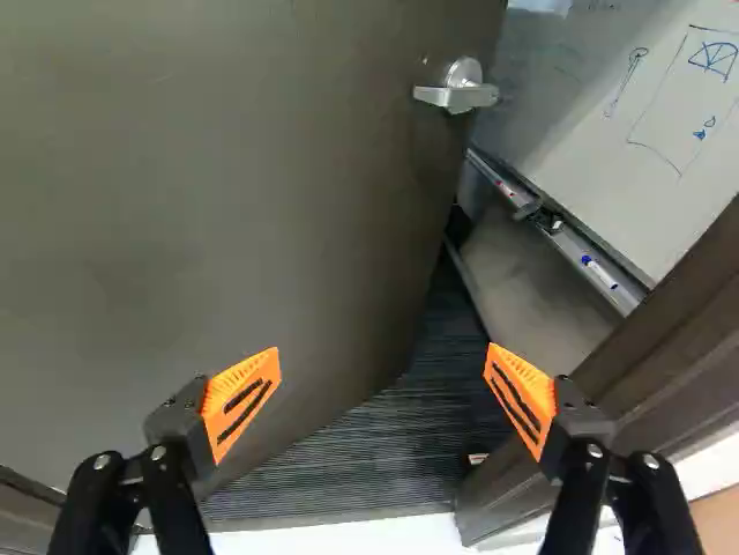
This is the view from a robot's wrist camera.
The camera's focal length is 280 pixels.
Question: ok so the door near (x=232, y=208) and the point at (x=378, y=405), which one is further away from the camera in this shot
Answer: The point at (x=378, y=405).

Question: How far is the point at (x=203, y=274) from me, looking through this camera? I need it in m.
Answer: Around 0.444 m.

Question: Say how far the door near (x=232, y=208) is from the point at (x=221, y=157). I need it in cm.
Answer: Around 7.1 cm.

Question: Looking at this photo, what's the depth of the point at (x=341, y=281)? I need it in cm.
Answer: Around 62.8 cm.

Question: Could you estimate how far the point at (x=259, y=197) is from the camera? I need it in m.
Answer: Around 0.419 m.

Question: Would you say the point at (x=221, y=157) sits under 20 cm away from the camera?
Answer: No.

